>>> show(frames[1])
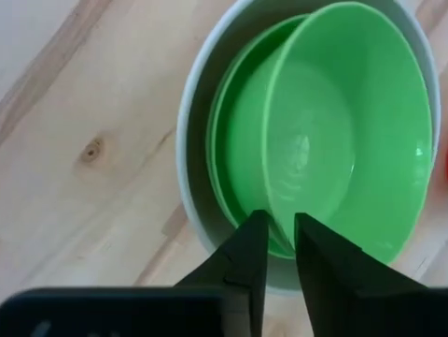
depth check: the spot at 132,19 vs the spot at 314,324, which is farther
The spot at 132,19
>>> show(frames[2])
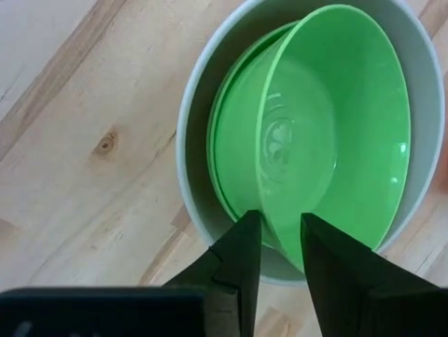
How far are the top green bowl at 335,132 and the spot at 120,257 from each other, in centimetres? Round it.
16cm
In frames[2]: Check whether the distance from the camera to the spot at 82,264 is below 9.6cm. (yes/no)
No
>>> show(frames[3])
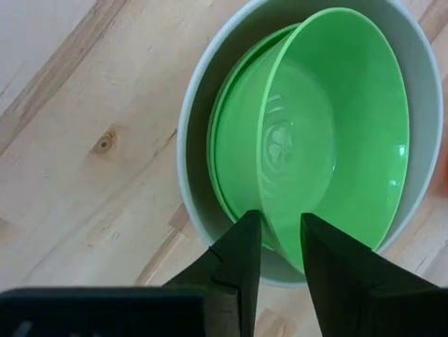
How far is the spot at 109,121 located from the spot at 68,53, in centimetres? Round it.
4cm
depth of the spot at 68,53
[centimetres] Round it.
17cm
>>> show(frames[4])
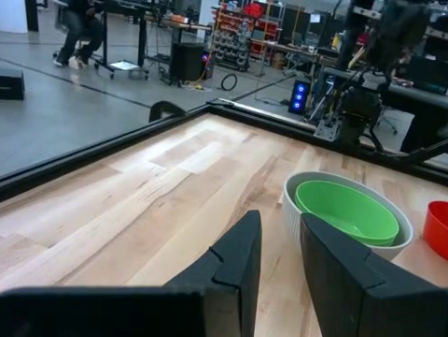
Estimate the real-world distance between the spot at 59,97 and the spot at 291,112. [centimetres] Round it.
235cm
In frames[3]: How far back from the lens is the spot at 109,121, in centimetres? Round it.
18cm
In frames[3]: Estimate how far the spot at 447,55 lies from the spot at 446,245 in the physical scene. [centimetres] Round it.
18cm
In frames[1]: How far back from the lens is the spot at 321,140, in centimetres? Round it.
16cm
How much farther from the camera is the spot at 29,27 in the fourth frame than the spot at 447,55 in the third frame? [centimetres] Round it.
459cm
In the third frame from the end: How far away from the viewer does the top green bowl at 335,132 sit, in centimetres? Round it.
17cm
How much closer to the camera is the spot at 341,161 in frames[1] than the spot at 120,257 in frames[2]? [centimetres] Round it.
4cm
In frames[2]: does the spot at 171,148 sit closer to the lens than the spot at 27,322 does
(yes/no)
No
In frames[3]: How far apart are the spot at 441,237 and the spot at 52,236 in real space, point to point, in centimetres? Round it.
33cm
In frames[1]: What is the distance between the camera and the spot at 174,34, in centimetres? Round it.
18cm
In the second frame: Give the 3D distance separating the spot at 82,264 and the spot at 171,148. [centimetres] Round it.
9cm
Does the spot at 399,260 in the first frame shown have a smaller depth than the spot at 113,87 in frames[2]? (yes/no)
No
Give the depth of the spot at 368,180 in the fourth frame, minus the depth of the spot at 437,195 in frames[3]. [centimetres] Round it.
37cm
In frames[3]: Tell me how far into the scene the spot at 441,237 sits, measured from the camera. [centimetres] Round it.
28cm
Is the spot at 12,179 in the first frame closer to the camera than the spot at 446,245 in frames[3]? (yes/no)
Yes
